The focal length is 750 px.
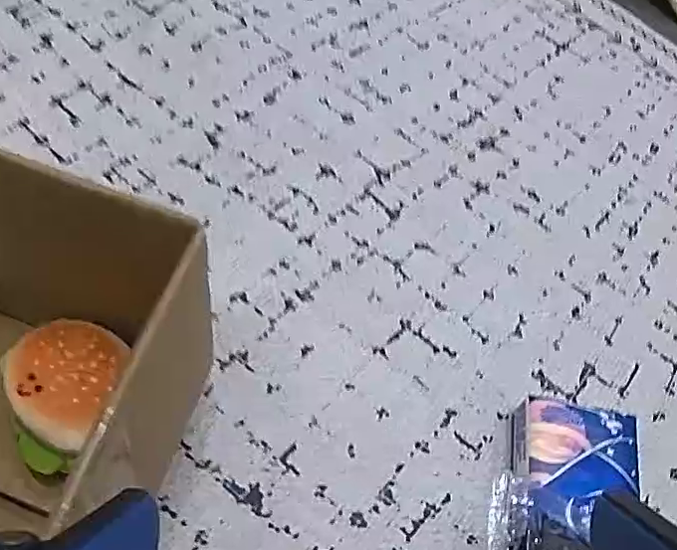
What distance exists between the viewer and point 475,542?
0.877ft

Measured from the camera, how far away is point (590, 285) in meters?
0.369

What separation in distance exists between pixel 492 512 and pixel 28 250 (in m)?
0.201

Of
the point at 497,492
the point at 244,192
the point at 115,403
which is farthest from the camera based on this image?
the point at 244,192

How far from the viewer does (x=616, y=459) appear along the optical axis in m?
0.278

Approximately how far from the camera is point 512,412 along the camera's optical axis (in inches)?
12.13

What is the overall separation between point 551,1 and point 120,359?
46.5 cm

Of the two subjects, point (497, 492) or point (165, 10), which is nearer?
point (497, 492)

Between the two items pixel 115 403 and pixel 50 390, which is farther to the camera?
pixel 50 390

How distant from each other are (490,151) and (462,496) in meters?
0.216

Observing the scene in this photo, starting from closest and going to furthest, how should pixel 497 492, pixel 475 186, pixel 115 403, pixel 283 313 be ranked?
pixel 115 403 → pixel 497 492 → pixel 283 313 → pixel 475 186

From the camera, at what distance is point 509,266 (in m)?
0.360

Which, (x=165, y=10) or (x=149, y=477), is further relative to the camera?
(x=165, y=10)

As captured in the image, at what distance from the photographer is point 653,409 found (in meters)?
0.322

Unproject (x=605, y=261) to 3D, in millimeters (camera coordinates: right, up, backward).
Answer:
(144, 9, -384)

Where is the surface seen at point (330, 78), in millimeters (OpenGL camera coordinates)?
(-6, 116, -425)

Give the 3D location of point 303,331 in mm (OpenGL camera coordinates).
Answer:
(-15, -24, -311)

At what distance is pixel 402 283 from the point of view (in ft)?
1.107

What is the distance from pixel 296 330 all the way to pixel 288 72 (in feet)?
0.561

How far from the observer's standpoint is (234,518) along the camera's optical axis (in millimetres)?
260

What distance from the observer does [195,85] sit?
15.48 inches

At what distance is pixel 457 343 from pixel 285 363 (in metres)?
0.078

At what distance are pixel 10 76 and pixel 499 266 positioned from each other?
0.277 metres
